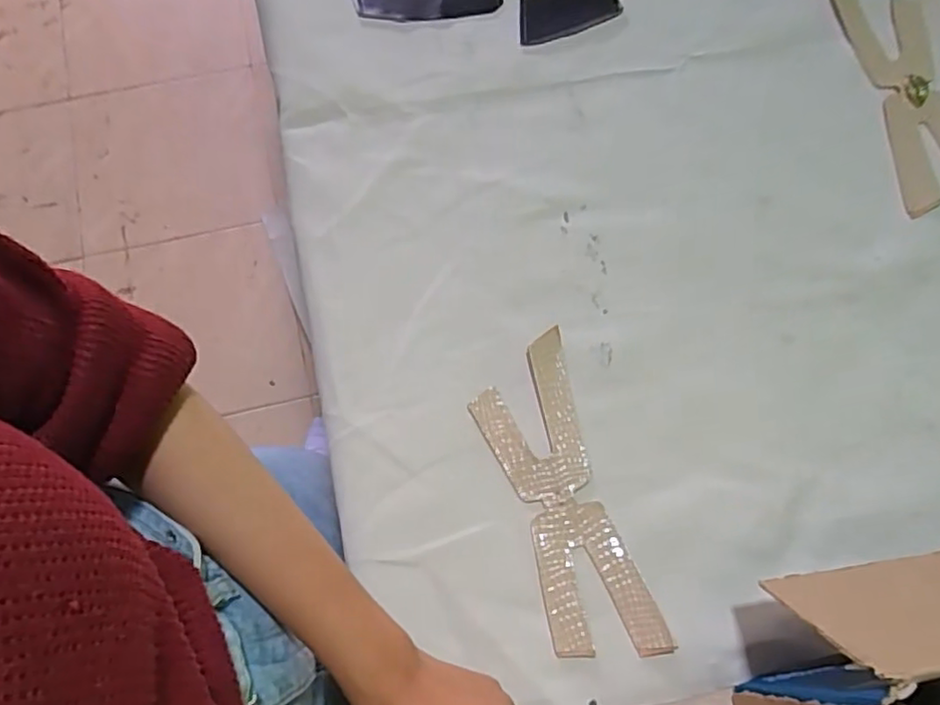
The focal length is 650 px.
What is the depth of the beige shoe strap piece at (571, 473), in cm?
46.6
